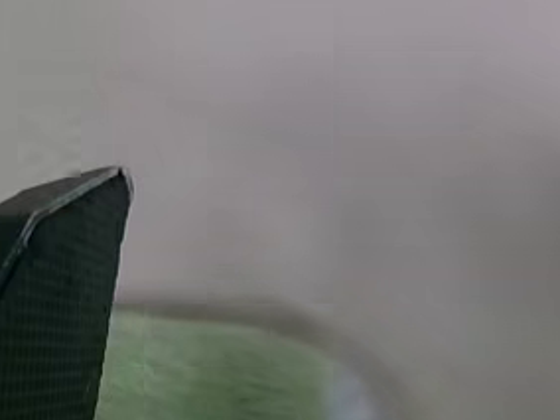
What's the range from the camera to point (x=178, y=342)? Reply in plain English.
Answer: Maybe 0.162 metres.
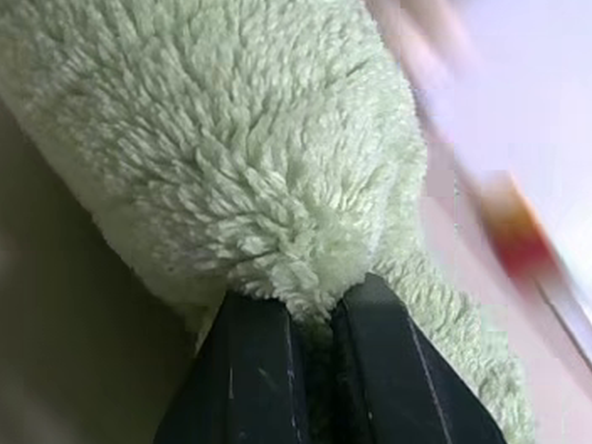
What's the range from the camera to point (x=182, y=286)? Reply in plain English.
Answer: Maybe 0.083 metres.
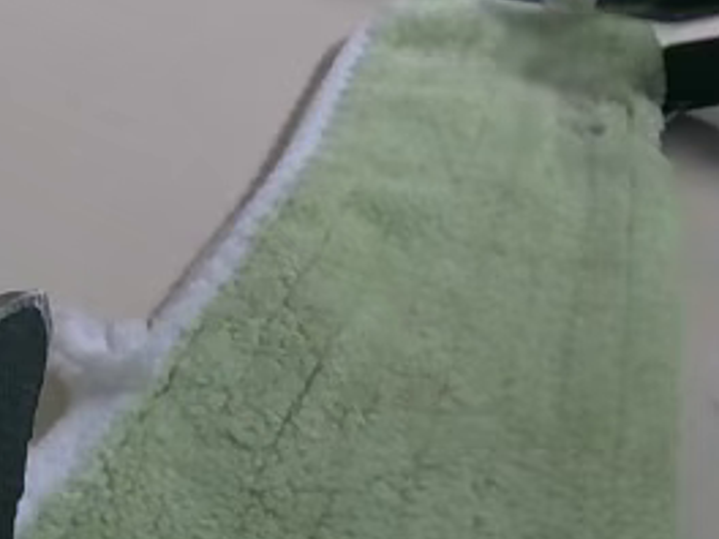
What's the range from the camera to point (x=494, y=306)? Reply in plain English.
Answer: Maybe 0.260 metres.
